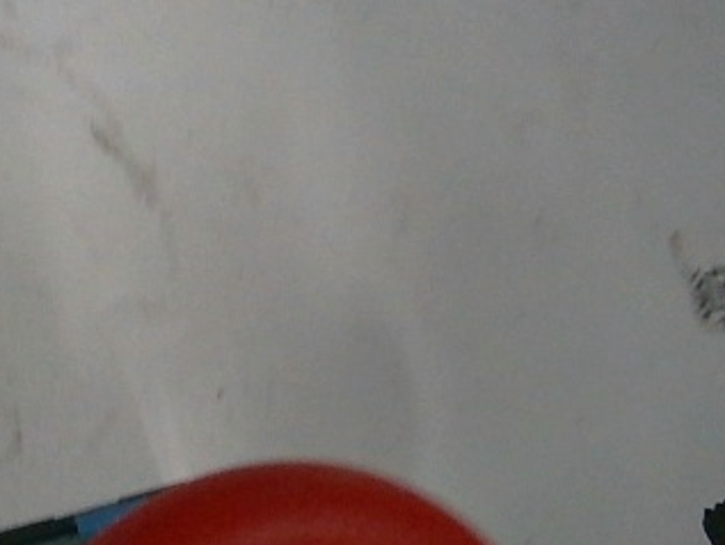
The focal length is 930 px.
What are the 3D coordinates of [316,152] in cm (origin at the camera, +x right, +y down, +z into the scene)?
(-0.7, -1.8, 14.5)

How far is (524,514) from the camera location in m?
0.146

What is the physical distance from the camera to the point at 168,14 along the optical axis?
0.140 metres

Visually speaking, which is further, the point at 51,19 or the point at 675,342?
the point at 675,342

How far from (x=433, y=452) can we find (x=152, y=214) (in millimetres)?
55

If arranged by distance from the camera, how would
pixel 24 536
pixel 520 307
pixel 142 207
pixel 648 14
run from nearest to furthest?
1. pixel 24 536
2. pixel 142 207
3. pixel 520 307
4. pixel 648 14

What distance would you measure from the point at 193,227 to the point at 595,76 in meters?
0.084

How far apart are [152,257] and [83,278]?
10mm

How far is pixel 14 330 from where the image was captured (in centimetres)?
11.8

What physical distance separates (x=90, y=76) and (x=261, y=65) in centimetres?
2.7

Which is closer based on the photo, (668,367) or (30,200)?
(30,200)

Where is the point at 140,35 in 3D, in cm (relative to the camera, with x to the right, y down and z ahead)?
(-3.3, -3.5, 13.7)

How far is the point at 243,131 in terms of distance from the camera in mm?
140

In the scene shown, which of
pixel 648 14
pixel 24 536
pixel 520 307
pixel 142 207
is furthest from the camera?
pixel 648 14

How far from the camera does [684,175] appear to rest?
0.181m

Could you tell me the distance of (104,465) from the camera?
4.64 inches

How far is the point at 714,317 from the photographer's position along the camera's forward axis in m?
0.176

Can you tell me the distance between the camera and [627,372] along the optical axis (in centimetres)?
16.3

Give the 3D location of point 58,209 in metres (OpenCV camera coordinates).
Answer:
(-0.042, -0.009, 0.124)

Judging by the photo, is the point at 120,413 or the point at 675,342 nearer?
the point at 120,413

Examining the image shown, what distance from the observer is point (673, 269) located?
0.174 meters

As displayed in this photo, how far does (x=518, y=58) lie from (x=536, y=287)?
41mm
